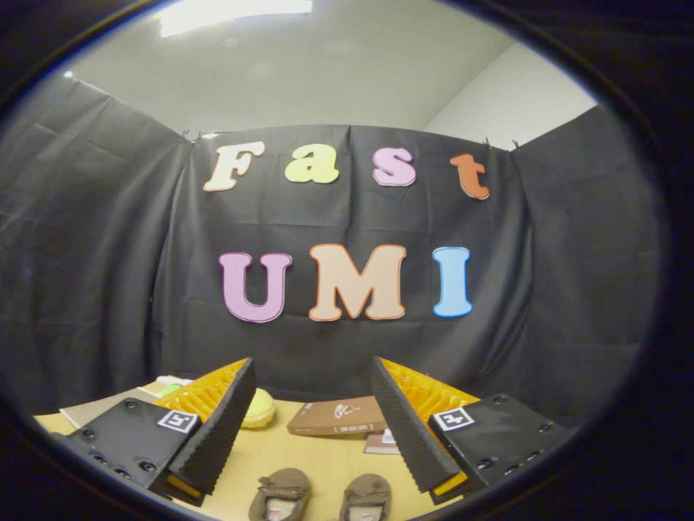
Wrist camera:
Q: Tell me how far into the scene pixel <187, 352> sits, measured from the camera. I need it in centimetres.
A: 79.3 centimetres
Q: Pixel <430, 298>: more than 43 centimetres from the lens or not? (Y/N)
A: Y
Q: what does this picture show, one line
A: A gripper's two fingers over a wooden table with small brown shoes and a brown box, in front of a black curtain with colorful letters.
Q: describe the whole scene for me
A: A fisheye view looks over a light wood tabletop, with two black and yellow gripper fingers reaching in from the lower left and right. A pair of brown shoes with bows sits at the front, with a brown box and a round yellow object behind them. Black cloth surrounds the table, and colorful letters on it spell "Fast UMI".
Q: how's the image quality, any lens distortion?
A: Strong fisheye distortion, black vignette, slightly soft
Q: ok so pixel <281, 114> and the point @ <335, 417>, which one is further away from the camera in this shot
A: pixel <281, 114>
